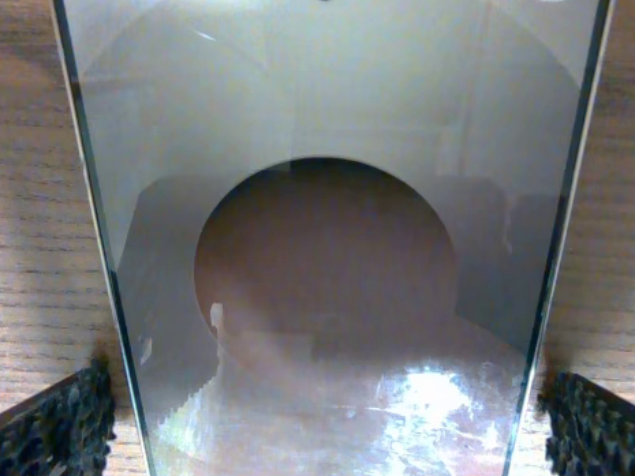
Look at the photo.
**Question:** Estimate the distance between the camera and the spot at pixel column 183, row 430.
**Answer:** Its depth is about 3.8 inches.

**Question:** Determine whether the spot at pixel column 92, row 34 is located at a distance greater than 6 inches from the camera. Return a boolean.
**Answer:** False

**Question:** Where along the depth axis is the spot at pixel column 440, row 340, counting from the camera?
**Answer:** The depth is 3.3 inches.

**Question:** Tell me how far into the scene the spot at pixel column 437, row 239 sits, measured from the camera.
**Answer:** Depth: 3.1 inches.

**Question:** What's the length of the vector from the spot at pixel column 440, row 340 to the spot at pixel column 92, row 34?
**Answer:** About 3.1 inches.

